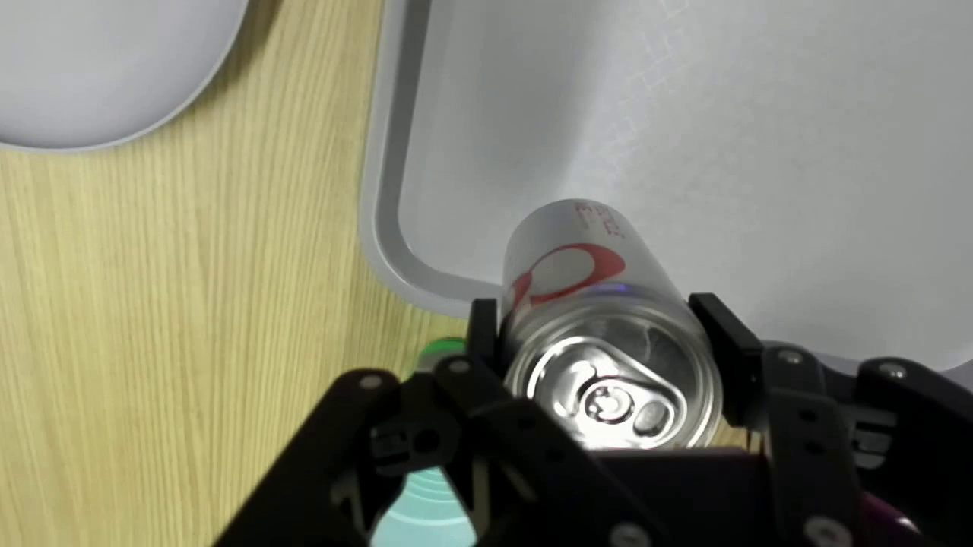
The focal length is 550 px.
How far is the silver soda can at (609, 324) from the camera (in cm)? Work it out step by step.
Actual span ≈ 4.9 cm
Opposite edges: (503, 324), (698, 324)
Span in pixels = 698 - 503 = 195 px
Depth = focal length * actual span / span in pixels = 550 * 4.9 / 195 = 13.8 cm
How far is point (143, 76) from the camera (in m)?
0.292
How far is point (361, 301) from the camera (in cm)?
35.1
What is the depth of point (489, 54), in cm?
28.4
